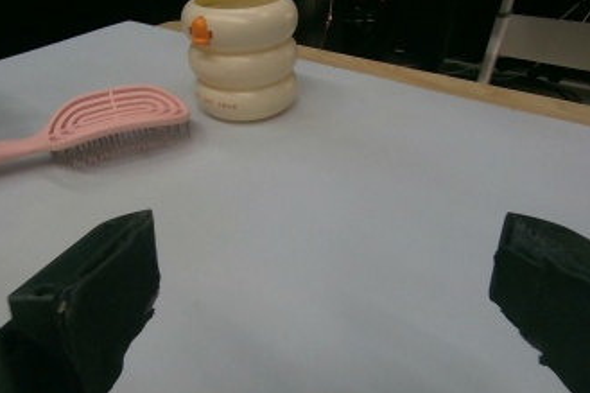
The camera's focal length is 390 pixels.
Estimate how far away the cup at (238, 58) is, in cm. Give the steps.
Actual size ≈ 9.4 cm
Opposite edges: (189, 58), (295, 58)
Apparent size = 295 - 189 = 106 px
Depth = focal length × actual size / apparent size = 390 × 9.4 / 106 = 34.6 cm
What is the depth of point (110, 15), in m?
1.260
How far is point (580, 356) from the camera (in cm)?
6.5
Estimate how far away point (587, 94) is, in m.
1.688
